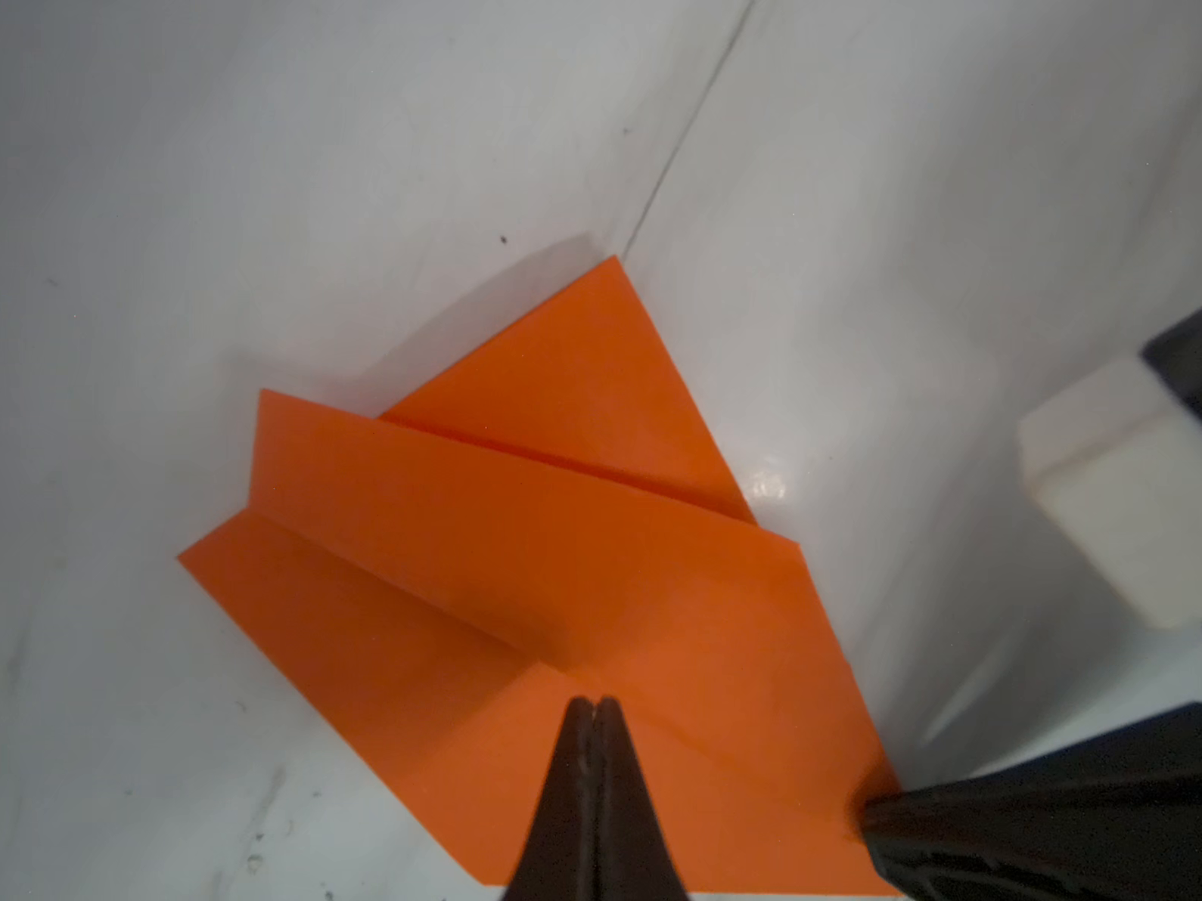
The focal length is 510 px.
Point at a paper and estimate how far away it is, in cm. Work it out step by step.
Pixel: (541, 550)
Edge pixels: (377, 773), (761, 528)
Size in the image = √((761 - 377)² + (773 - 528)²) = 456 px
Real size ≈ 9.9 cm
Distance = focal length × real size / size in the image = 510 × 9.9 / 456 = 11.1 cm
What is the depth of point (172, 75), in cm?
8.2
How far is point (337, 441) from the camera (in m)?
0.10
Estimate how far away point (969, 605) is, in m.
0.13
